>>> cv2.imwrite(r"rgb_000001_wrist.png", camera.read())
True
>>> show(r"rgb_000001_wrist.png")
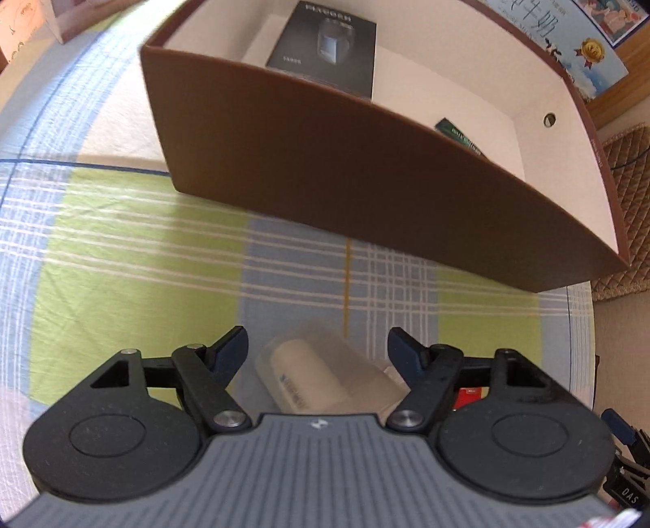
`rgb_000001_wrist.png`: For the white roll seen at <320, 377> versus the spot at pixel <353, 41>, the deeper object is the spot at pixel <353, 41>.
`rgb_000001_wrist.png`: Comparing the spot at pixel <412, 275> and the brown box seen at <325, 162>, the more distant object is the spot at pixel <412, 275>.
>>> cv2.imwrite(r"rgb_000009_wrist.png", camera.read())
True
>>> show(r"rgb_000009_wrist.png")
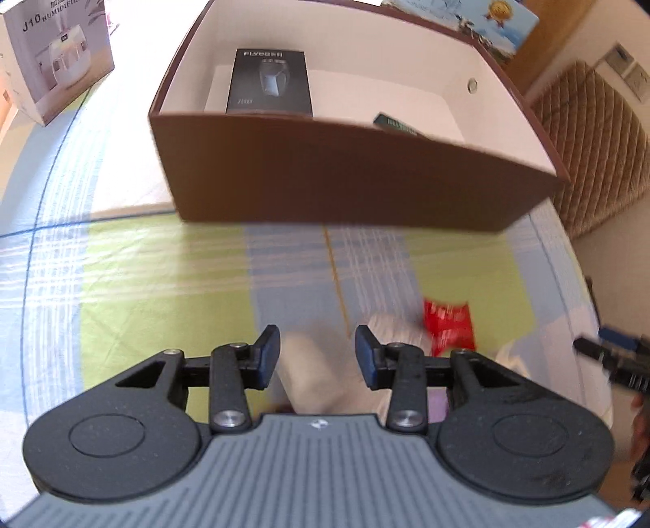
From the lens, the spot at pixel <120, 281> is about 8 inches away.
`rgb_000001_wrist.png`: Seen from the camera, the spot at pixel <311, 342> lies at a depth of 7 inches.
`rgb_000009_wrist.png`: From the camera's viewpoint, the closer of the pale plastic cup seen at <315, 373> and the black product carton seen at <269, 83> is the pale plastic cup.
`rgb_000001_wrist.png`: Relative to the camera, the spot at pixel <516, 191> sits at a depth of 4 inches.
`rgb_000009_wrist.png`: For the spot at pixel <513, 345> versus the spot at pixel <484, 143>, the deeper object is the spot at pixel <484, 143>.
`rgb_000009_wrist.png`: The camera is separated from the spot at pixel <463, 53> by 12 inches.
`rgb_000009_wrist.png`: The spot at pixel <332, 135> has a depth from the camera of 6 inches.
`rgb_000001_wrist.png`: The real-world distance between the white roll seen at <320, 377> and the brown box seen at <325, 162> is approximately 4 inches.
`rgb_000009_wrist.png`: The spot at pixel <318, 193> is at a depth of 9 inches.
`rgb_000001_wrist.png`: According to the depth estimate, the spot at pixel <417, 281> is 9 inches from the camera.
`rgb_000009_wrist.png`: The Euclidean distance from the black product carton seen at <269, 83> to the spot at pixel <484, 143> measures 11 inches.
